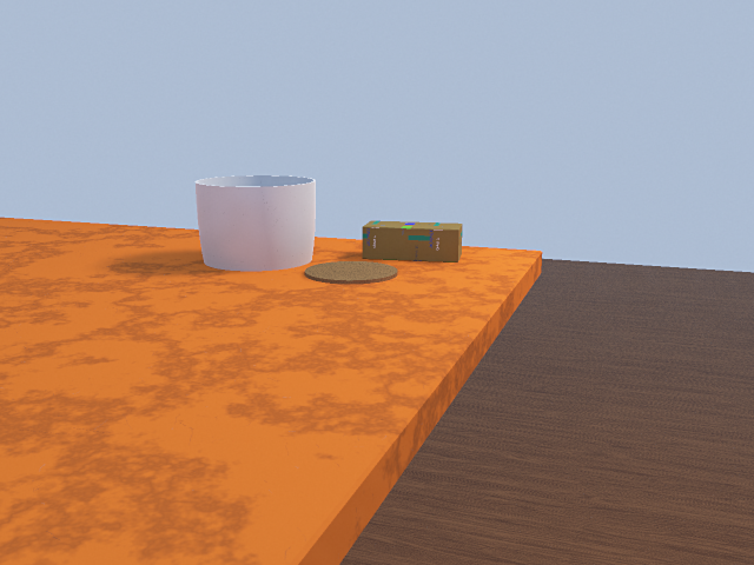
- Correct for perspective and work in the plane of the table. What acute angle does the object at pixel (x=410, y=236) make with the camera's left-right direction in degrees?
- 11°
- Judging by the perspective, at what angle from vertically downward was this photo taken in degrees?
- 77°
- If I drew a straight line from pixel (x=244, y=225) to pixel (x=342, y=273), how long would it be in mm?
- 117 mm
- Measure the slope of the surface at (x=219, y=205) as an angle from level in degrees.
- 89°
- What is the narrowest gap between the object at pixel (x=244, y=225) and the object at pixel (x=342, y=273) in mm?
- 20 mm
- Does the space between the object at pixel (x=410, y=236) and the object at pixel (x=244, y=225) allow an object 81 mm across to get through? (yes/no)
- no
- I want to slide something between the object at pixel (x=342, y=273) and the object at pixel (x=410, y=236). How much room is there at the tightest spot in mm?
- 32 mm
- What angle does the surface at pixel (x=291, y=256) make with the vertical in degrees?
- 7°
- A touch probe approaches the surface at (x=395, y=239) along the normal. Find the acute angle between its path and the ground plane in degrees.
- 0°
